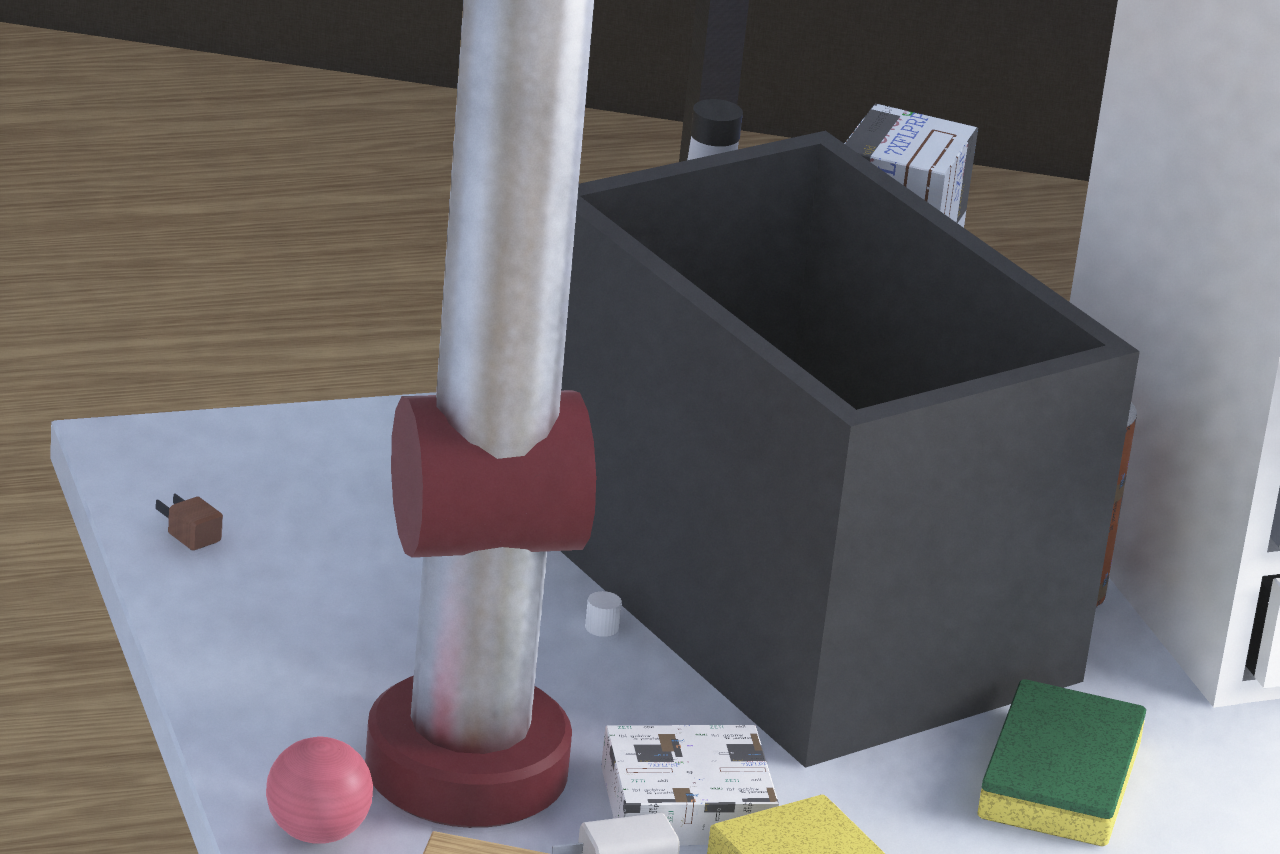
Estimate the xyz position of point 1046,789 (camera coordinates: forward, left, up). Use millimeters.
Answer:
(2359, -223, -199)

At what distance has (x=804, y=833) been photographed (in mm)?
2290

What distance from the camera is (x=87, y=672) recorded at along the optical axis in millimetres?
4029

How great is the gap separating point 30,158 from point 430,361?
623mm

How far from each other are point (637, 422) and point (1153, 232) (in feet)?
1.059

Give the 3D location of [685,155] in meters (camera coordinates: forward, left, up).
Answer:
(4.464, -0.047, 0.281)

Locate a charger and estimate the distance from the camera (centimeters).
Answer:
(192, 521), 252.9 centimeters

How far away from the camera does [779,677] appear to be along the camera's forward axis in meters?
2.403

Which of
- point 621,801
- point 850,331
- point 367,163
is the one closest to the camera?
point 621,801

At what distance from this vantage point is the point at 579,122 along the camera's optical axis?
2165mm

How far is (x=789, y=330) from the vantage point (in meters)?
2.648

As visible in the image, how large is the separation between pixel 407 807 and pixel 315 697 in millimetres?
124

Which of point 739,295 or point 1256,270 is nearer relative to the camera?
point 1256,270

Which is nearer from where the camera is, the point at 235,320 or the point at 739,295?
the point at 739,295

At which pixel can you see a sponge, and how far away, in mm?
(1062, 762), 2384 mm

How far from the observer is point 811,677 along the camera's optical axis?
2.376 meters

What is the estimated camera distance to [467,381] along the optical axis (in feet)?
7.266

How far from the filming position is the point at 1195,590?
2501mm

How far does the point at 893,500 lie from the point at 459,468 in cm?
25.8
